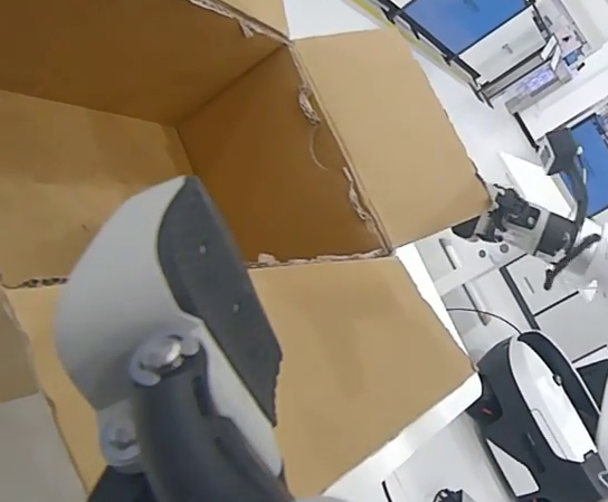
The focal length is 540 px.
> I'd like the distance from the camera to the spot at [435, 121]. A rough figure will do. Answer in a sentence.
I'd say 55 cm.
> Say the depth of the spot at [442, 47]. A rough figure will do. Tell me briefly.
Maybe 531 cm.
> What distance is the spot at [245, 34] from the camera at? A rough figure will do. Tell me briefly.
Depth: 48 cm.
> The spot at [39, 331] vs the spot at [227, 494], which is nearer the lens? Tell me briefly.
Going with the spot at [227, 494].
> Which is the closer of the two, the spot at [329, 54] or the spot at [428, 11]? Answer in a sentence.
That would be the spot at [329, 54].
